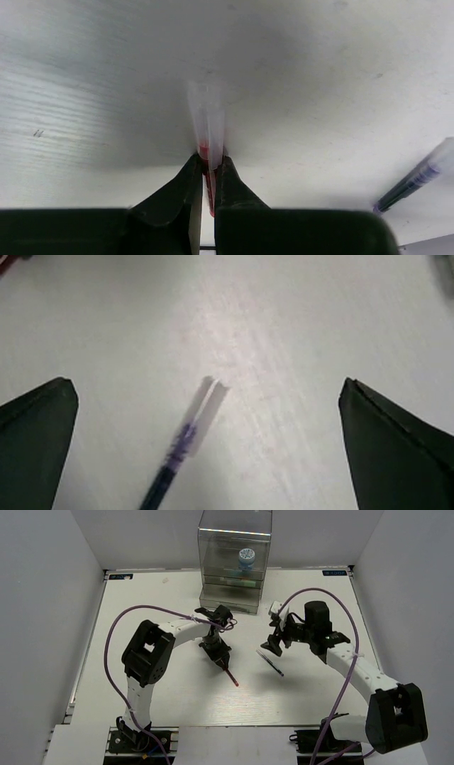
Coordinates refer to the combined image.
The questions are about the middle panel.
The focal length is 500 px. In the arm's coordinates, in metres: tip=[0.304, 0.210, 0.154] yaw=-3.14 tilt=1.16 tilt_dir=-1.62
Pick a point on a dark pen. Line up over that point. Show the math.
Dark pen: pixel (155, 501)
Going straight down, the gripper lands at: (185, 430)
Gap right in the image ~ -0.015 m
Gap up in the image ~ -0.039 m
Image right, in the arm's axes = (cos(yaw), sin(yaw)) = (cos(-3.14), sin(-3.14)) = (-1.000, -0.002)
Image up, in the arm's axes = (-sin(yaw), cos(yaw)) = (0.002, -1.000)
Move = gap right * image right + gap up * image up = -0.015 * (-1.000, -0.002) + (-0.039) * (0.002, -1.000) = (0.015, 0.039) m
Goal = tip + move = (0.304, 0.210) + (0.015, 0.039) = (0.319, 0.249) m
Length of the move = sqrt(0.015**2 + 0.039**2) = 0.042 m
Lined up already (within 0.02 m)? 0.042 >= 0.02, so no
